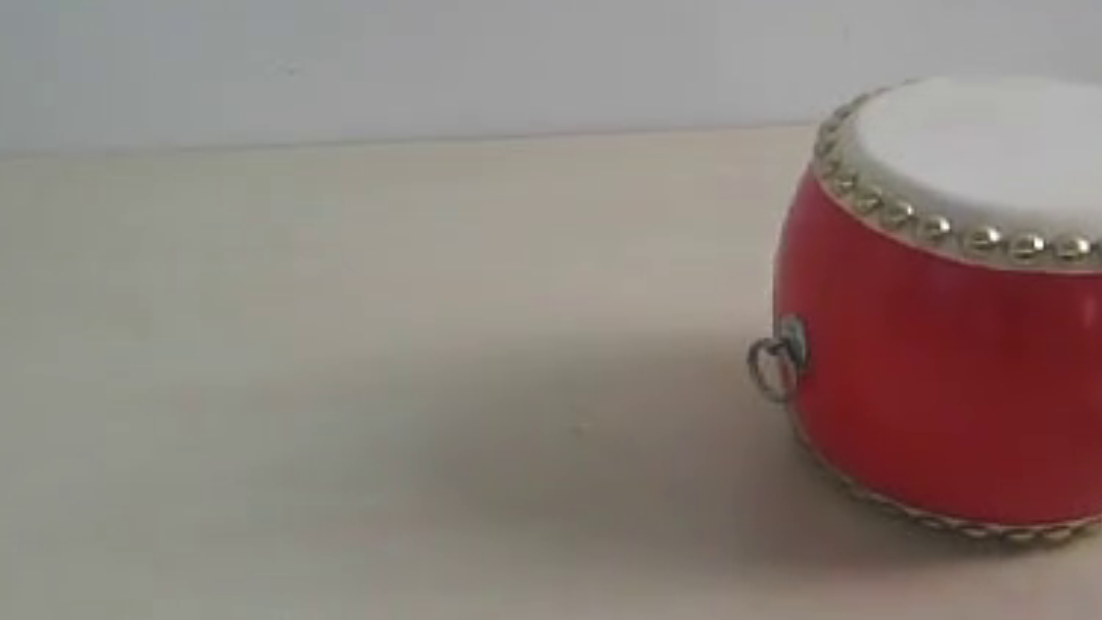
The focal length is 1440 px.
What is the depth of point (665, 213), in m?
0.606
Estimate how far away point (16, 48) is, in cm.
60.7
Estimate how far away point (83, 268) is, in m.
0.552
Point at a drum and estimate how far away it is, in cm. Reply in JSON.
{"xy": [1012, 262], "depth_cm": 37.2}
